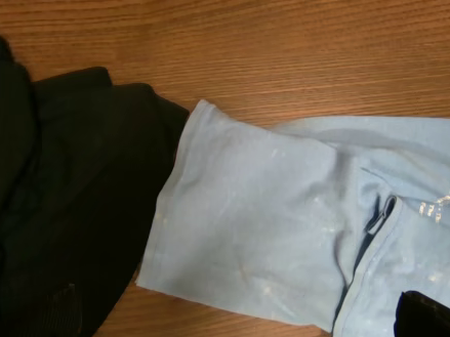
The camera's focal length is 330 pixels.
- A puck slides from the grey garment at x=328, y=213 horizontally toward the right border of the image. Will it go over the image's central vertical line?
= no
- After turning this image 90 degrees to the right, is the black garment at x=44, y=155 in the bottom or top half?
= top
